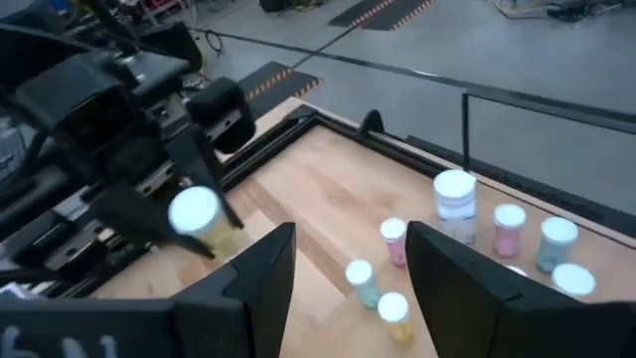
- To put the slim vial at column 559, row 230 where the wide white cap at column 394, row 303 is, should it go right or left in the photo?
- left
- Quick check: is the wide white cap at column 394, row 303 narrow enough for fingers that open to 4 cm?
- yes
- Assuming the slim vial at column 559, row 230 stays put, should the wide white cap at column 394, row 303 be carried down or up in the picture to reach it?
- up
